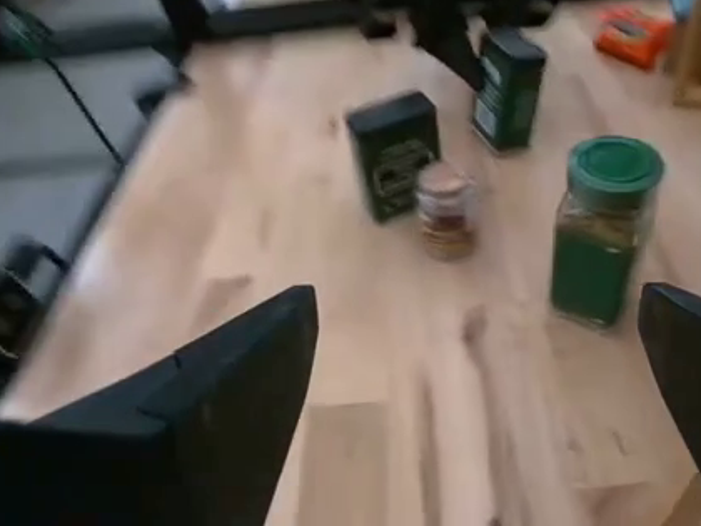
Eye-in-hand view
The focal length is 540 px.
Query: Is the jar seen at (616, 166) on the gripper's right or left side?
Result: right
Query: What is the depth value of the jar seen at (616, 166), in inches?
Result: 10.2 in
